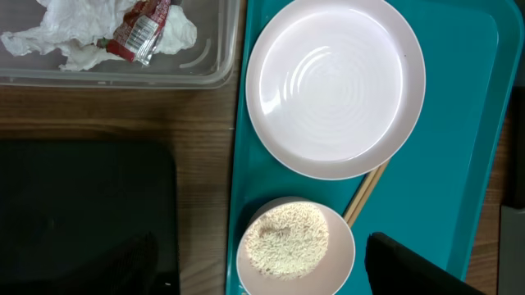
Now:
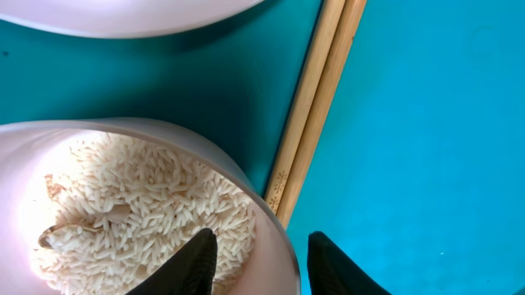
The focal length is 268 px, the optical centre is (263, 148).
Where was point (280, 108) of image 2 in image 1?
[345, 201]
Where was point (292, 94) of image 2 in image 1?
[350, 197]
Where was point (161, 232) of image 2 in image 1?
[298, 240]
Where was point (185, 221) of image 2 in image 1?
[307, 238]
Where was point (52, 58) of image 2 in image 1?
[278, 172]
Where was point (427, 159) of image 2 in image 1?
[394, 230]
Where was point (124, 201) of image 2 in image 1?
[288, 225]
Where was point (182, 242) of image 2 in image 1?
[304, 245]
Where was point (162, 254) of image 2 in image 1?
[298, 249]
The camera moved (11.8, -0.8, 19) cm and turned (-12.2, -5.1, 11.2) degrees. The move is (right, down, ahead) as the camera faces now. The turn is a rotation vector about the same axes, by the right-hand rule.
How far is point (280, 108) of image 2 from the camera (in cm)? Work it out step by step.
Match in image 1: (345, 201)
Lens distortion: small
Without the rotation = (345, 201) rotated by (12.2, 5.1, -11.2) degrees = (374, 125)
Parallax in x = 374 - 280 = 94 px
Pixels from centre = 374 - 263 = 111 px
Depth = (focal length * move right - pixels from centre * move ahead) / parallax = (268 * 11.8 - 111 * 19) / 94 = (3162.4 - 2109) / 94 = 1053.4 / 94 = 11.2 cm
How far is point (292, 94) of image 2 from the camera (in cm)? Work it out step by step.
Match in image 1: (350, 197)
Lens distortion: small
Without the rotation = (350, 197) rotated by (12.2, 5.1, -11.2) degrees = (379, 120)
Parallax in x = 379 - 292 = 87 px
Pixels from centre = 379 - 263 = 116 px
Depth = (focal length * move right - pixels from centre * move ahead) / parallax = (268 * 11.8 - 116 * 19) / 87 = (3162.4 - 2204) / 87 = 958.4 / 87 = 11.0 cm
